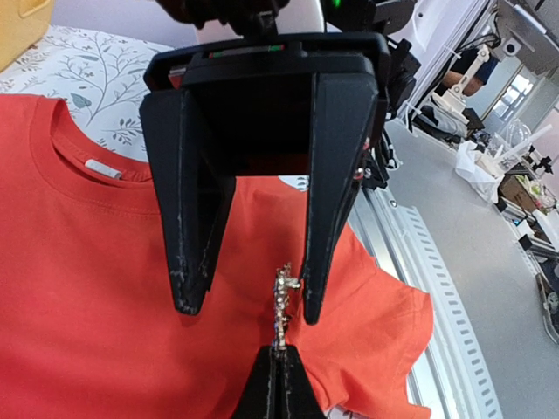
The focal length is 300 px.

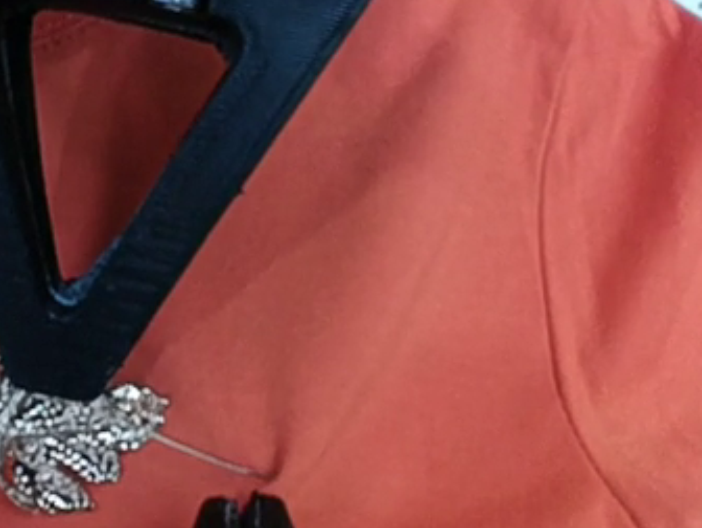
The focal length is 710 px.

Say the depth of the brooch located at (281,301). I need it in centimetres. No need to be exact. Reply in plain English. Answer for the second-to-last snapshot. The depth is 10 centimeters.
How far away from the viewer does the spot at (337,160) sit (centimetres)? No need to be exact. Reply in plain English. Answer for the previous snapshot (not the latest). Estimated at 9 centimeters.
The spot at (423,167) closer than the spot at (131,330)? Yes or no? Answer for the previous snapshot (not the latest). no
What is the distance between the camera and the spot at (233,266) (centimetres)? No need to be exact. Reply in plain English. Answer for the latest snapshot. Estimated at 15 centimeters.
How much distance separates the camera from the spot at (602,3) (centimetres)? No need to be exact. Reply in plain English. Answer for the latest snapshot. 18 centimeters from the camera.
